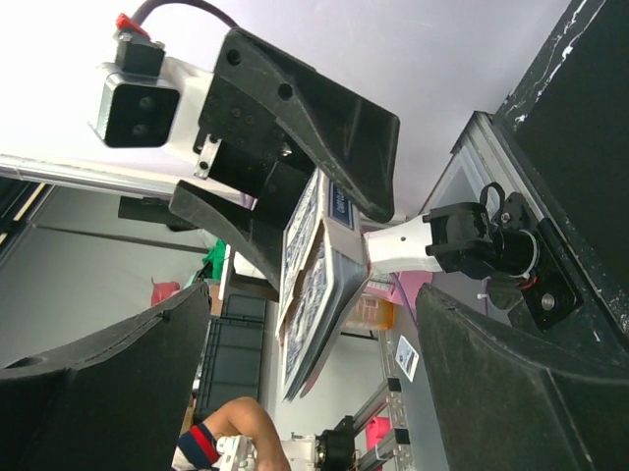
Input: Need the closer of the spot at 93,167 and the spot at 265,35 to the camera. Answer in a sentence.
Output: Looking at the spot at 93,167 and the spot at 265,35, the camera sits closer to the spot at 265,35.
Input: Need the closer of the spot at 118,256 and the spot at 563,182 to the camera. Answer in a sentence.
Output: Looking at the spot at 118,256 and the spot at 563,182, the camera sits closer to the spot at 563,182.
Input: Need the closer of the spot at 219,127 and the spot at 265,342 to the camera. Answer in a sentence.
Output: Looking at the spot at 219,127 and the spot at 265,342, the camera sits closer to the spot at 219,127.
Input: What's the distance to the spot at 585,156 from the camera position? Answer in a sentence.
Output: The distance from the camera to the spot at 585,156 is 45.6 cm.
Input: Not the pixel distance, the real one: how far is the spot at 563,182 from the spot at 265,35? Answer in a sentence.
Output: Measured point to point, the spot at 563,182 and the spot at 265,35 are 47.9 cm apart.
